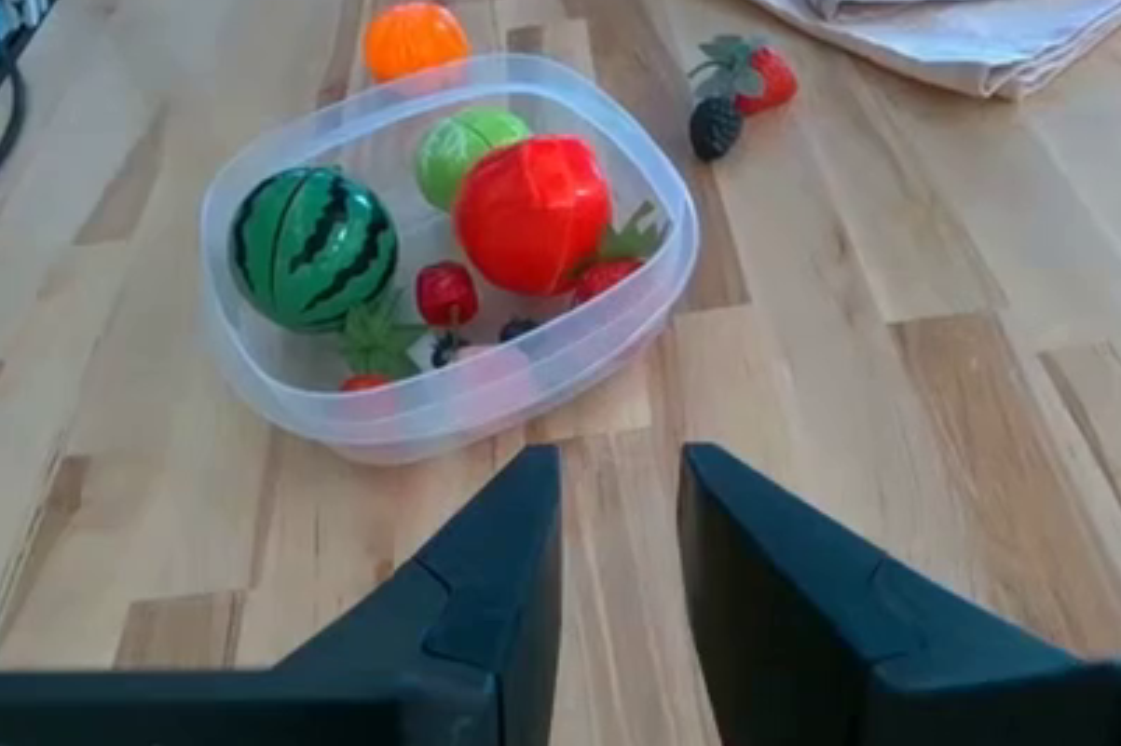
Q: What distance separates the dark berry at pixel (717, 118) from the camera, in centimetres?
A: 38
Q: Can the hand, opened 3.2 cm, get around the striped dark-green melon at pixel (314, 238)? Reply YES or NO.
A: NO
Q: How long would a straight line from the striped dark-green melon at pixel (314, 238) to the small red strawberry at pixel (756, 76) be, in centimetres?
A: 21
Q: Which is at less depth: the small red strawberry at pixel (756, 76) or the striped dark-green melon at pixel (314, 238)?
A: striped dark-green melon
